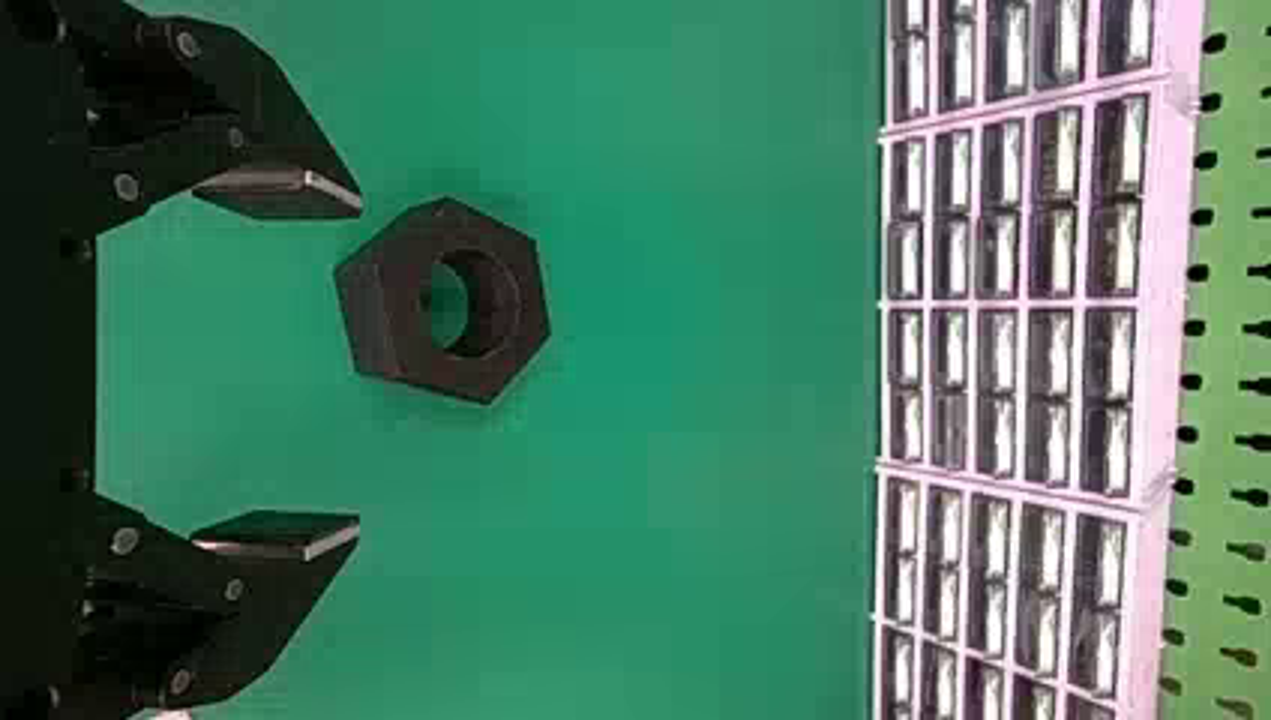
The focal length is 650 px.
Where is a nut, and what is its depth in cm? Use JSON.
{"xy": [520, 322], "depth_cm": 31.6}
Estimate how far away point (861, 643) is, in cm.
67.7
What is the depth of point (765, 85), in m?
0.518
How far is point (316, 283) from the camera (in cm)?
30.8
